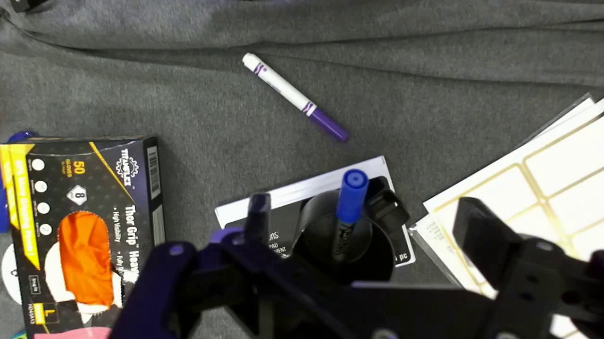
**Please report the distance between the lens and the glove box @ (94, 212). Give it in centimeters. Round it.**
34

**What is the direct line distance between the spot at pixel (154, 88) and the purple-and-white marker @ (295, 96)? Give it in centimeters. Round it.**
16

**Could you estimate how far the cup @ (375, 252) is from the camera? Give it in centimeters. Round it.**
32

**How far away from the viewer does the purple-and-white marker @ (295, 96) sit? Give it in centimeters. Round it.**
36

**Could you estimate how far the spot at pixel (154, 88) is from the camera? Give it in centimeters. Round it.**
38

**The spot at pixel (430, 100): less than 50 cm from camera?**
yes

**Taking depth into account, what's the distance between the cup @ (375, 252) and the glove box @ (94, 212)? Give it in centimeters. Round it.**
27

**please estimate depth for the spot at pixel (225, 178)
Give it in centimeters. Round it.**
39

